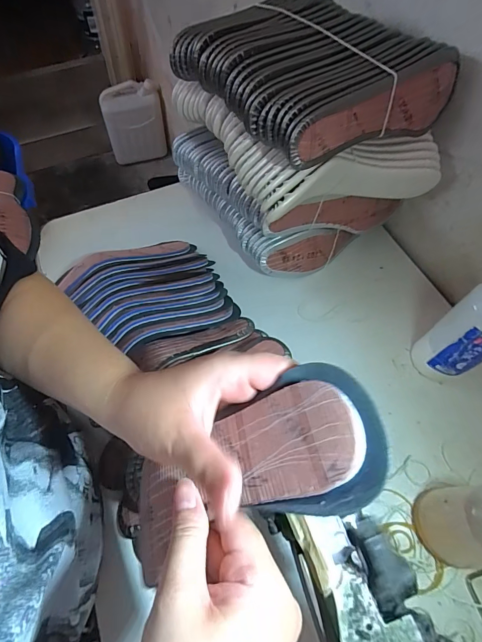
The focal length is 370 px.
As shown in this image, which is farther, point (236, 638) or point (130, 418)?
point (130, 418)

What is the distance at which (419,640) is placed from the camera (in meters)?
0.225

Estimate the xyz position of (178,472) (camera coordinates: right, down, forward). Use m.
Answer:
(-0.044, 0.097, 0.248)

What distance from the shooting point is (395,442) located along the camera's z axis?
1.476 ft

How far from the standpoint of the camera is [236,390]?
22.5cm

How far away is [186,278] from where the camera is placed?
19.19 inches

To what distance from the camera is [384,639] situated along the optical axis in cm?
22.4

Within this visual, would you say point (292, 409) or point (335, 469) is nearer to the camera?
point (335, 469)

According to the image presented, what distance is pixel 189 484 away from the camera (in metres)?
0.232

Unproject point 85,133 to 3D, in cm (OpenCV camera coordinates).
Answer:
(-73.5, -88.0, 155.5)

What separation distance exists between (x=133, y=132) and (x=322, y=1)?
137.8 centimetres

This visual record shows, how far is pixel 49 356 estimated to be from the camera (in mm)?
272

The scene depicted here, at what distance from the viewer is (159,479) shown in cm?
25.4

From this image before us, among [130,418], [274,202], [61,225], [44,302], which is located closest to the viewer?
[130,418]

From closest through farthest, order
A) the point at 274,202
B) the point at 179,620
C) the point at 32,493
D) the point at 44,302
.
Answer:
the point at 179,620 → the point at 32,493 → the point at 44,302 → the point at 274,202

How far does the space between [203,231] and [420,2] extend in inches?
14.29

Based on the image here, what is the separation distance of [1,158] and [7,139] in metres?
0.057

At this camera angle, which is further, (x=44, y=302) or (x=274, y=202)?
(x=274, y=202)

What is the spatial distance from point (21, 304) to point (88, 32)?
1.890m

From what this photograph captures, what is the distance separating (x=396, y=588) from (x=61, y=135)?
6.265 ft

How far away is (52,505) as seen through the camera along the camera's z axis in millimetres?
271

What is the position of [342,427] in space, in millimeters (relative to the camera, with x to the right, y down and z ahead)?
(45, 49, 189)

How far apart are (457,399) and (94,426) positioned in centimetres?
42.1
